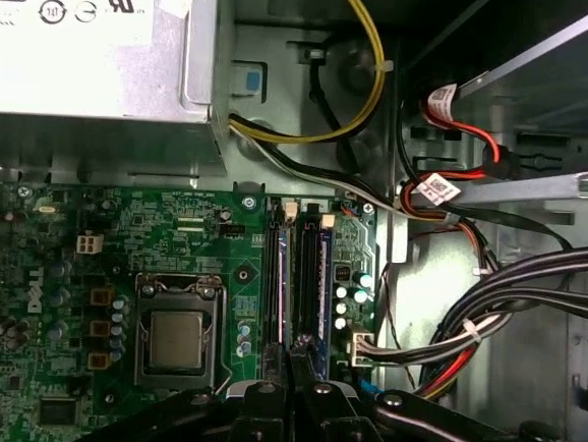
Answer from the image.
- estimated width of the square silver chip seen at column 176, row 330: 3.0 cm
